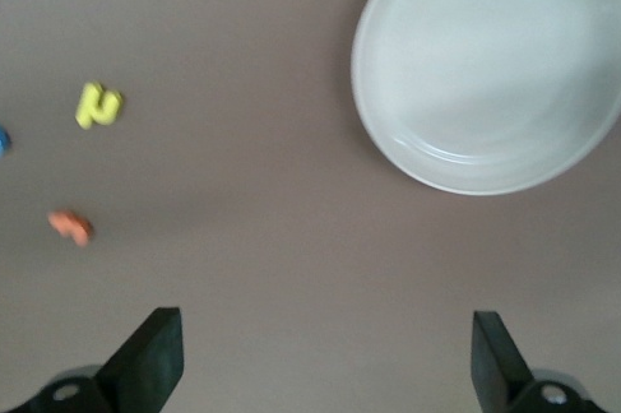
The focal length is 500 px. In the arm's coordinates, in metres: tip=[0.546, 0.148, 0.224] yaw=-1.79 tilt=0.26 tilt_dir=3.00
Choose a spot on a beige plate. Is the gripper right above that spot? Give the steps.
Beige plate: at (497, 51)
Spot straight below the gripper: (340, 111)
Offset right in the picture ≈ 0.115 m
Offset up in the picture ≈ 0.045 m
Picture right, in the arm's axes = (cos(yaw), sin(yaw)) = (cos(-1.79), sin(-1.79)) = (-0.217, -0.976)
Picture up, in the arm's axes = (-sin(yaw), cos(yaw)) = (0.976, -0.217)
Move = offset right · picture right + offset up · picture up = 0.115 · (-0.217, -0.976) + 0.045 · (0.976, -0.217) = (0.019, -0.122) m
New position = tip + move = (0.546, 0.148) + (0.019, -0.122) = (0.565, 0.026) m
Distance to move = √(0.019² + (-0.122)²) = 0.123 m
Lined up (within 0.02 m)? 0.123 ≥ 0.02, so no
